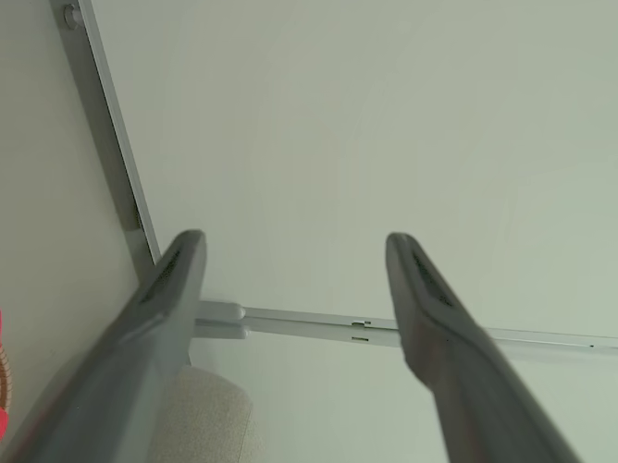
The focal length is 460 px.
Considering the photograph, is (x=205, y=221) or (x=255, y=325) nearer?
(x=205, y=221)

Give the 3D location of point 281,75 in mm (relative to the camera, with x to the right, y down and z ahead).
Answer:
(-38, -223, 635)

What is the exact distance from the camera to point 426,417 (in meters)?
1.101

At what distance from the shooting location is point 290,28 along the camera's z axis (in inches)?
23.41

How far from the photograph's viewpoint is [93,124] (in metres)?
0.754

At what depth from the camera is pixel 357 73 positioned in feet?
2.041

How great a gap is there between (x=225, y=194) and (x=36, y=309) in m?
0.342

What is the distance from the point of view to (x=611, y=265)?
76.4cm

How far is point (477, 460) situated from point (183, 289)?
0.186 feet

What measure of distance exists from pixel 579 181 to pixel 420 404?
63.3 centimetres

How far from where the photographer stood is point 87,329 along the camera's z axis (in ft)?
2.546

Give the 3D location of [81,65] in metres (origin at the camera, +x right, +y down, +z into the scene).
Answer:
(-0.373, -0.275, 0.708)

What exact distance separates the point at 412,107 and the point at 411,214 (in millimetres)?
186

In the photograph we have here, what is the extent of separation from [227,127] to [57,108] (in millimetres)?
263

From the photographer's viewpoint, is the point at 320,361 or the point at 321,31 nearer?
the point at 321,31

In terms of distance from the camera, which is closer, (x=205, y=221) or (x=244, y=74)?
(x=244, y=74)

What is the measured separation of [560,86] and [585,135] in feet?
0.282

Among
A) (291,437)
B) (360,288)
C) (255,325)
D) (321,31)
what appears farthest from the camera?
(291,437)

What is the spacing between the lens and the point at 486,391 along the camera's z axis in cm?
6.7

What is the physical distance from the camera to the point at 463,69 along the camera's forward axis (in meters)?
0.603

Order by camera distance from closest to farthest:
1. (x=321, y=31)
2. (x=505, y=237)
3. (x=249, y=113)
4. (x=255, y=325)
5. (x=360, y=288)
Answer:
(x=321, y=31) → (x=249, y=113) → (x=505, y=237) → (x=360, y=288) → (x=255, y=325)

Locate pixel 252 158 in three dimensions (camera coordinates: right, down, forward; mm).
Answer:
(-92, -119, 724)

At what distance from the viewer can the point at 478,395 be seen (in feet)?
0.219
